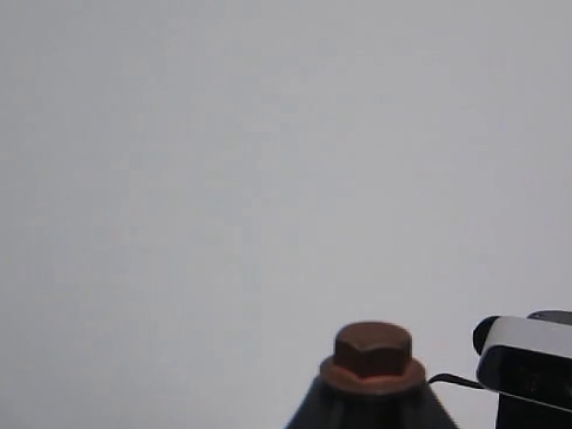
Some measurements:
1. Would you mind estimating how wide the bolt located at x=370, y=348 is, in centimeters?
1.4 cm.
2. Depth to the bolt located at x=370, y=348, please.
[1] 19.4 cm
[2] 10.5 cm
2
